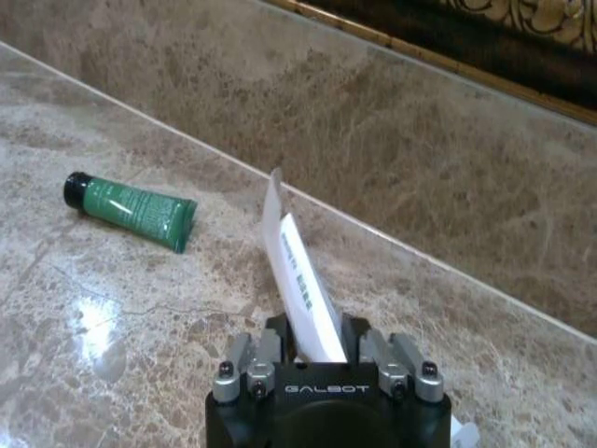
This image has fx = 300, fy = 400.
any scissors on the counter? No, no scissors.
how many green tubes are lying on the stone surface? There is one green tube.
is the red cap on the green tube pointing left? The cap does point left, but it's black, not red.
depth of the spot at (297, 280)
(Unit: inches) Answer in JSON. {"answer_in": 7.5}
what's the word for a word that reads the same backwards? a palindrome
